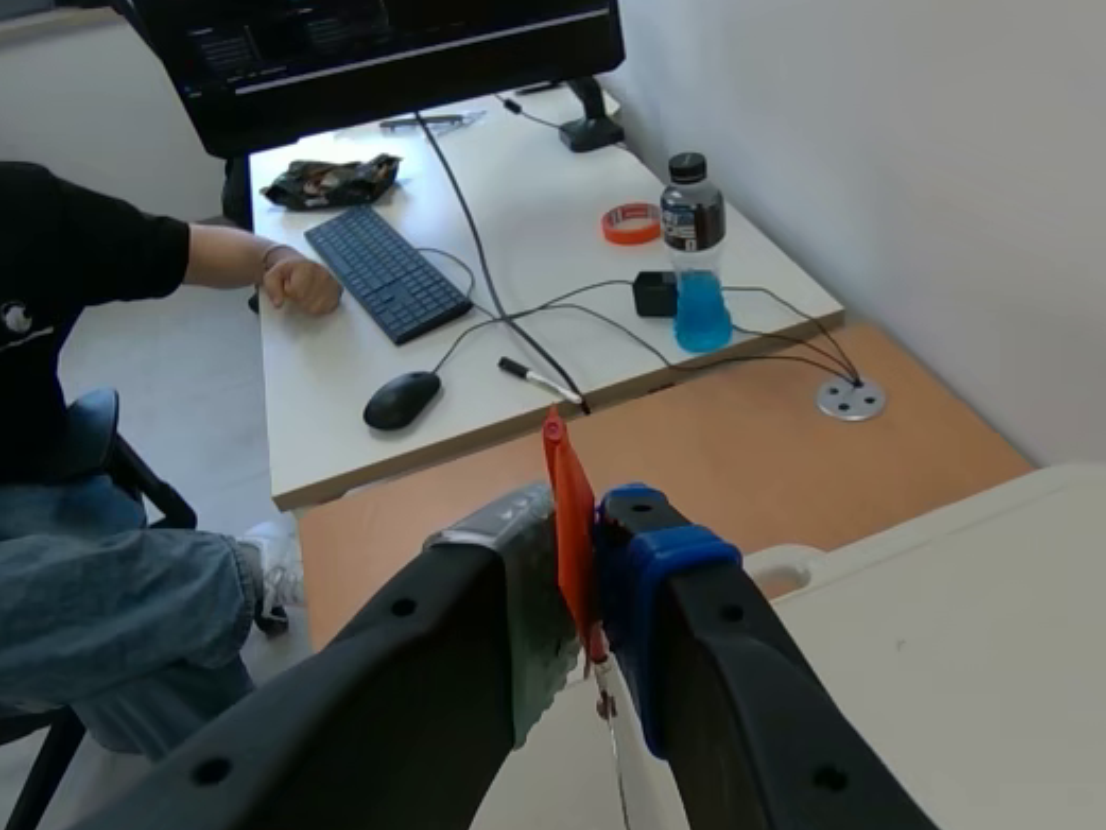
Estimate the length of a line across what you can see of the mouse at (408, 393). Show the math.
Actual size: about 9.2 cm
Edge pixels: (374, 428), (428, 374)
Apparent size = sqrt((428 - 374)^2 + (428 - 374)^2) = 76 px
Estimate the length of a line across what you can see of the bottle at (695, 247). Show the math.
Actual size: about 22.7 cm
Edge pixels: (690, 153), (701, 350)
Apparent size = sqrt((701 - 690)^2 + (350 - 153)^2) = 197 px
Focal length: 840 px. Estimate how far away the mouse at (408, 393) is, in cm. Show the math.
Distance from the camera = focal length * actual size / apparent size = 840 * 9.2 / 76 = 101.7 cm
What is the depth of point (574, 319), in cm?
106.1
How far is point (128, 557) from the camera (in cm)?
97.8
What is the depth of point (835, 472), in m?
0.84
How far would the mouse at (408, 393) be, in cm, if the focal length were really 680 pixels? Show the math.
Distance from the camera = focal length * actual size / apparent size = 680 * 9.2 / 76 = 82.3 cm
